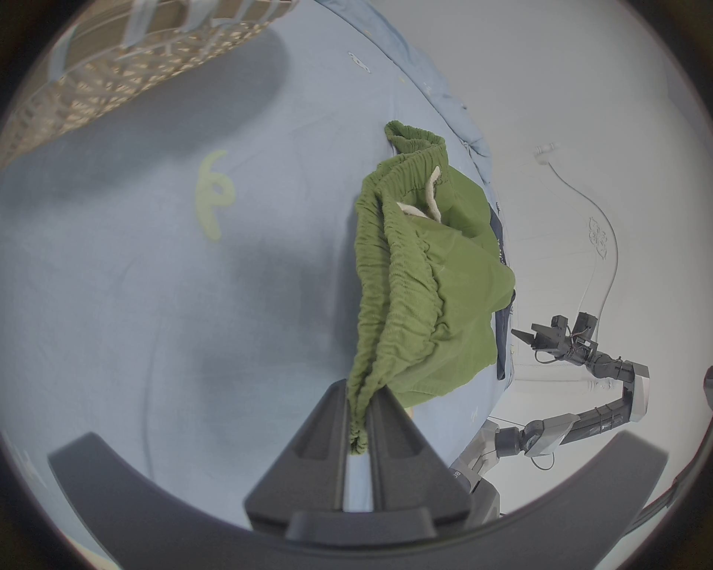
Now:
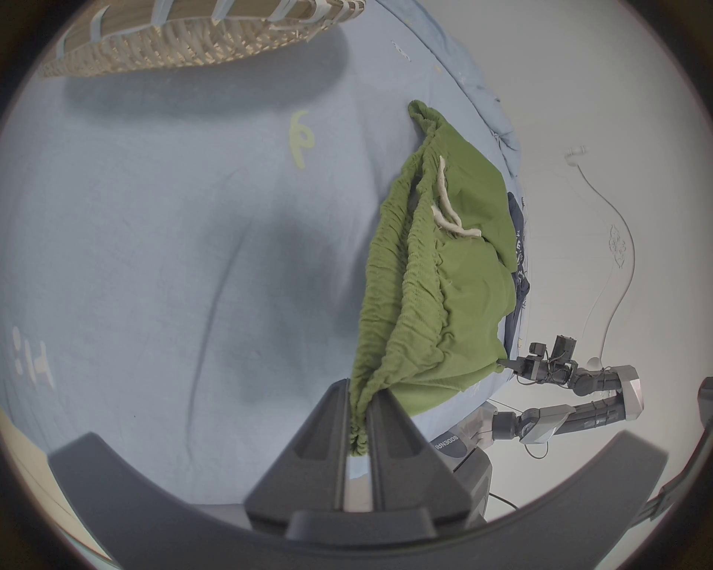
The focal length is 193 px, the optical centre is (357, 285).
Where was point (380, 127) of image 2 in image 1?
[331, 155]
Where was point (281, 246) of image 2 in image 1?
[201, 359]
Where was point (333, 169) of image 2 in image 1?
[264, 228]
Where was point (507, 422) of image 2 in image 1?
[511, 438]
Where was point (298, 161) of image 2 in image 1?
[210, 229]
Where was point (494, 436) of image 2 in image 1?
[498, 455]
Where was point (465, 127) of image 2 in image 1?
hidden
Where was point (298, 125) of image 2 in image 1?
[210, 175]
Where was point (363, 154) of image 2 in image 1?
[308, 197]
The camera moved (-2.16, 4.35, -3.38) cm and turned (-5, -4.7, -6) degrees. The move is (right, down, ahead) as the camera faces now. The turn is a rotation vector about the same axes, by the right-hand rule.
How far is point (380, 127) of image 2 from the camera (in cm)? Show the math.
Same point in image 1: (331, 155)
Lens distortion: too large to triangulate
Depth ≈ 16.2 cm
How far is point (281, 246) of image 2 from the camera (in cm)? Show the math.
Same point in image 1: (201, 359)
Lens distortion: too large to triangulate
Depth ≈ 11.1 cm
